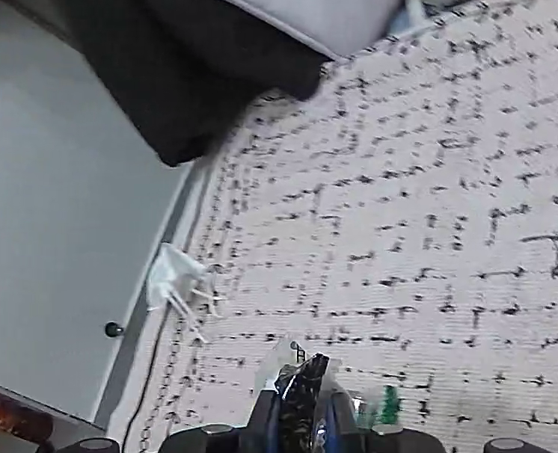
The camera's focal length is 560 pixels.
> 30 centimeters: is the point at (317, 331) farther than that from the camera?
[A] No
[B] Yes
B
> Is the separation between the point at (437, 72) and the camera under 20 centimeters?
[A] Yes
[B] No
B
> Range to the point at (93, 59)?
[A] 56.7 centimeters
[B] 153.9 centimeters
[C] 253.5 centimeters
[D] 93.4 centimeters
A
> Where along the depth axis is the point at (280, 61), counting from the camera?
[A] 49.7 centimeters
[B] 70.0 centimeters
A
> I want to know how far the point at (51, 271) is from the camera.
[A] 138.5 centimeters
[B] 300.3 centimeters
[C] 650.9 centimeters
A
